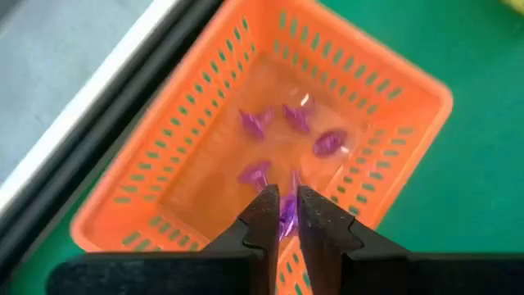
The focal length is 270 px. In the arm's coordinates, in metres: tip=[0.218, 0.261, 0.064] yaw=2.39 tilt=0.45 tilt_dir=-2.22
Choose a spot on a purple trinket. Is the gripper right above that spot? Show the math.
Purple trinket: at (286, 211)
Spot straight below the gripper: (285, 188)
Error right in the image ≈ 0.000 m
Error up in the image ≈ -0.013 m
Image right, in the arm's axes = (cos(yaw), sin(yaw)) = (cos(2.39), sin(2.39)) = (-0.731, 0.683)
Image up, in the arm's axes = (-sin(yaw), cos(yaw)) = (-0.683, -0.731)
Move = error right * image right + error up * image up = 0.000 * (-0.731, 0.683) + (-0.013) * (-0.683, -0.731) = (0.009, 0.010) m
Target = tip + move = (0.218, 0.261) + (0.009, 0.010) = (0.227, 0.271) m
Length of the move = sqrt(0.009^2 + 0.010^2) = 0.013 m
Lined up (within 0.02 m)? 0.013 < 0.02, so yes
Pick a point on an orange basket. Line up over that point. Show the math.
Orange basket: at (409, 82)
Spot straight below the gripper: (285, 188)
Error right in the image ≈ 0.057 m
Error up in the image ≈ 0.052 m
Image right, in the arm's axes = (cos(yaw), sin(yaw)) = (cos(2.39), sin(2.39)) = (-0.731, 0.683)
Image up, in the arm's axes = (-sin(yaw), cos(yaw)) = (-0.683, -0.731)
Move = error right * image right + error up * image up = 0.057 * (-0.731, 0.683) + 0.052 * (-0.683, -0.731) = (-0.077, 0.001) m
Target = tip + move = (0.218, 0.261) + (-0.077, 0.001) = (0.141, 0.262) m
Length of the move = sqrt((-0.077)^2 + 0.001^2) = 0.077 m
Already lined up (within 0.02 m)? 0.077 >= 0.02, so no
